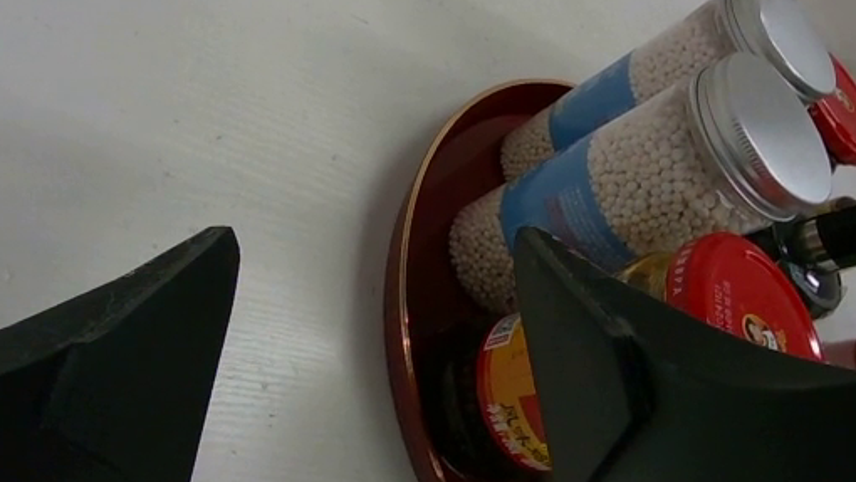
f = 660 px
left/right shift for the silver-capped jars @ (658, 168)	95 mm right.
the silver-capped jars @ (658, 168) distance along gripper axis	59 mm.
